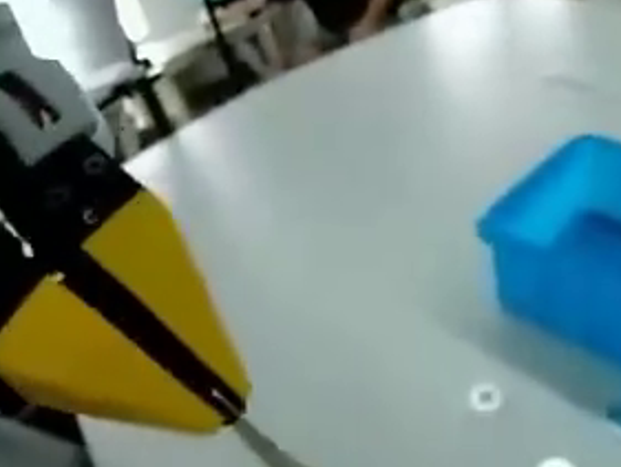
Quick one: depth of point (250, 156)? In cm, please. -> approximately 53.6 cm
What's the camera depth reading for point (518, 257)? In cm, please. -> approximately 20.3 cm
Compute the depth of point (310, 47) in camera coordinates. In cm, please. -> approximately 226.7 cm
